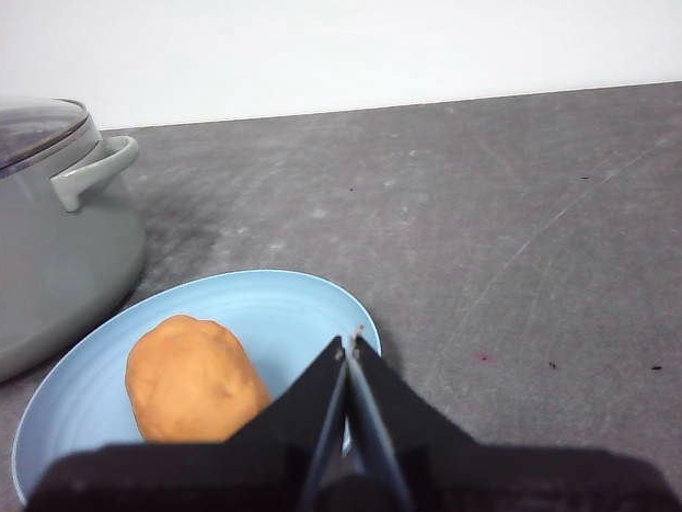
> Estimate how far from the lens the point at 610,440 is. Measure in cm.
23.6 centimeters
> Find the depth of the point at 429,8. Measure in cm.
67.1 centimeters
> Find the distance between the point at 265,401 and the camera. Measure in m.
0.242 meters
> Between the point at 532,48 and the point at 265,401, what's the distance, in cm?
63.1 centimeters
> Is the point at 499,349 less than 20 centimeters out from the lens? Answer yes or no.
No
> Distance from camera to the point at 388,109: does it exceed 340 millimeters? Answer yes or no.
Yes
